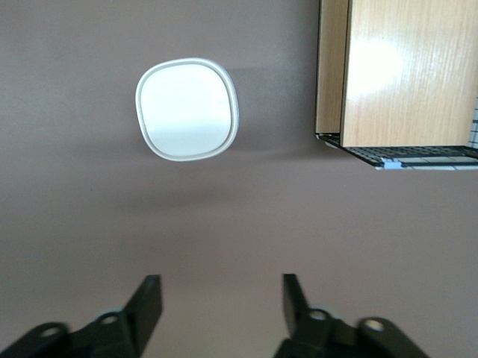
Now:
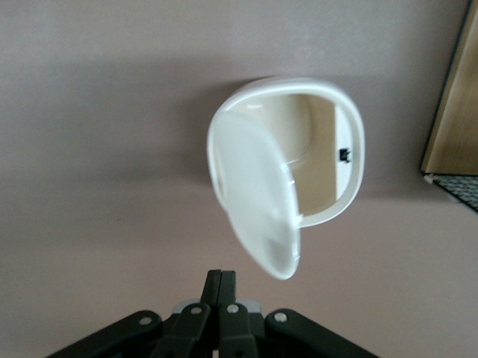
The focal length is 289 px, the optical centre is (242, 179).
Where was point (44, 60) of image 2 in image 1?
[39, 70]
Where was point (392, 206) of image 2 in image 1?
[301, 165]
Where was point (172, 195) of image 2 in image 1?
[133, 167]
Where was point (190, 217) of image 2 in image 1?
[148, 184]
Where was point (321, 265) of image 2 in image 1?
[255, 220]
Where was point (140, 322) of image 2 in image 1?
on the gripper
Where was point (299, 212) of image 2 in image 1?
[207, 152]
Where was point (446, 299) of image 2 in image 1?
[364, 246]
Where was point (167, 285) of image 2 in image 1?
[134, 247]
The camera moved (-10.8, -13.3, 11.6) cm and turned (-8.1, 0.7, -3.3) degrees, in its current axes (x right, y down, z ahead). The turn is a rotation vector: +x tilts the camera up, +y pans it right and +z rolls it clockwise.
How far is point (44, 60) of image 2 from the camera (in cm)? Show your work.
Match in image 1: (39, 70)
Lens distortion: small
With the camera's turn undone = (39, 70) rotated by (8.1, -0.7, 3.3) degrees = (27, 6)
Shift in y = 6 − 60 = -54 px
Pixels from centre = 6 − 179 = -173 px
Depth = (focal length × move down − pixels from centre × move ahead) ÷ shift = (289 × (-13.3) − (-173) × 11.6) ÷ (-54) = (-3843.7 − (-2006.8)) ÷ (-54) = -1836.9 ÷ (-54) = 34.0 cm
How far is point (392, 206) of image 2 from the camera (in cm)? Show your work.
Match in image 1: (301, 165)
Lens distortion: small
With the camera's turn undone = (301, 165) rotated by (8.1, -0.7, 3.3) degrees = (300, 127)
Shift in x = 300 − 392 = -92 px
Pixels from centre = 300 − 242 = 58 px
Depth = (focal length × move right − pixels from centre × move ahead) ÷ shift = (289 × (-10.8) − 58 × 11.6) ÷ (-92) = (-3121.2 − 672.8) ÷ (-92) = -3794 ÷ (-92) = 41.2 cm
